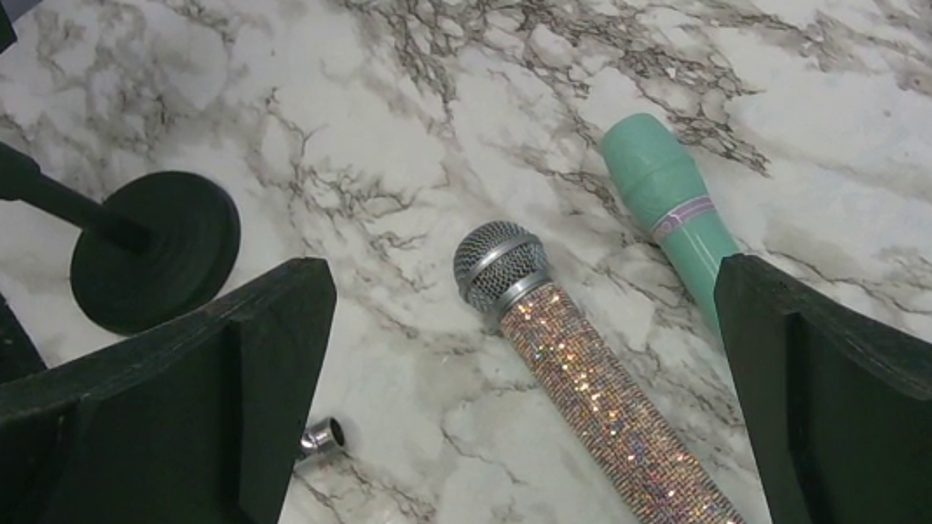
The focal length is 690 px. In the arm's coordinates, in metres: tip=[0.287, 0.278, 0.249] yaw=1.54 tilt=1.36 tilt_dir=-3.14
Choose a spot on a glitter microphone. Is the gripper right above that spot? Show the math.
Glitter microphone: at (603, 390)
Going straight down, the gripper lands at: (602, 420)
Error right in the image ≈ 0.002 m
Error up in the image ≈ 0.014 m
Image right, in the arm's axes = (cos(yaw), sin(yaw)) = (cos(1.54), sin(1.54)) = (0.031, 1.000)
Image up, in the arm's axes = (-sin(yaw), cos(yaw)) = (-1.000, 0.031)
Move = error right × image right + error up × image up = 0.002 × (0.031, 1.000) + 0.014 × (-1.000, 0.031) = (-0.014, 0.002) m
Target = tip + move = (0.287, 0.278) + (-0.014, 0.002) = (0.273, 0.280) m
Distance to move = √((-0.014)² + 0.002²) = 0.014 m
Lined up (within 0.02 m)? 0.014 < 0.02, so yes
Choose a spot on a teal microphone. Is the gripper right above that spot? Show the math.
Teal microphone: at (674, 212)
Going straight down, the gripper lands at: (602, 420)
Error right in the image ≈ 0.042 m
Error up in the image ≈ 0.101 m
Image right, in the arm's axes = (cos(yaw), sin(yaw)) = (cos(1.54), sin(1.54)) = (0.031, 1.000)
Image up, in the arm's axes = (-sin(yaw), cos(yaw)) = (-1.000, 0.031)
Move = error right × image right + error up × image up = 0.042 × (0.031, 1.000) + 0.101 × (-1.000, 0.031) = (-0.100, 0.045) m
Target = tip + move = (0.287, 0.278) + (-0.100, 0.045) = (0.187, 0.323) m
Distance to move = √((-0.100)² + 0.045²) = 0.110 m
Lined up (within 0.02 m)? 0.110 ≥ 0.02, so no
